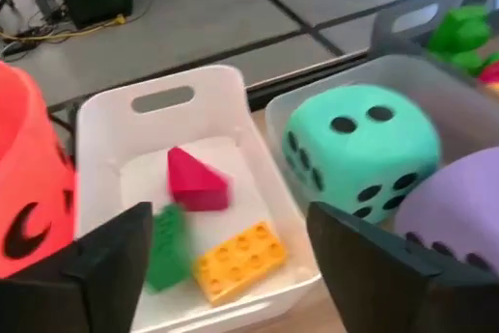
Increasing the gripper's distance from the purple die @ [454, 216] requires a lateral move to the left.
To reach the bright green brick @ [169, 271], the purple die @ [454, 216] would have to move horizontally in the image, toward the left.
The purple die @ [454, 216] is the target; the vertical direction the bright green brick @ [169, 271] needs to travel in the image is up.
